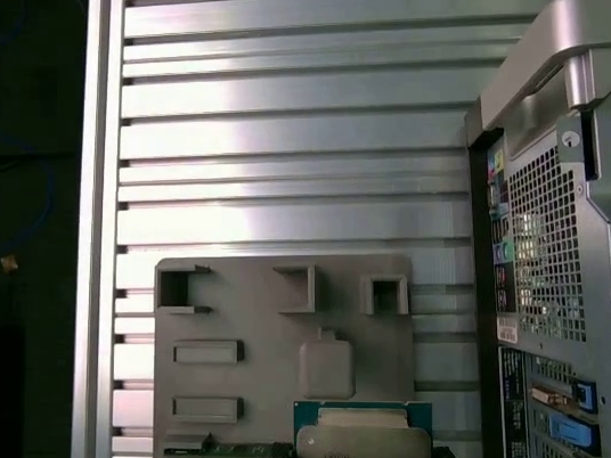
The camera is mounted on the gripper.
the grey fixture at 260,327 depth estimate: 37.1 centimetres
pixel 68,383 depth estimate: 126.4 centimetres
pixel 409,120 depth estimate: 39.3 centimetres
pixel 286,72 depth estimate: 40.5 centimetres
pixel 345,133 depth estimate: 39.4 centimetres
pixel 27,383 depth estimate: 126.5 centimetres
